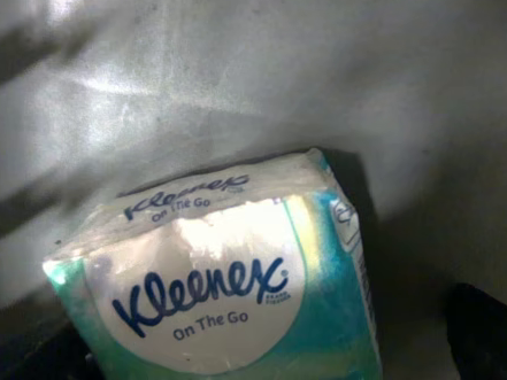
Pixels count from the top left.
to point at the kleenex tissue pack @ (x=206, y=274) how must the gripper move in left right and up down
12 millimetres left; 30 millimetres up.
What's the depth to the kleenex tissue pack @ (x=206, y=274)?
61 millimetres.
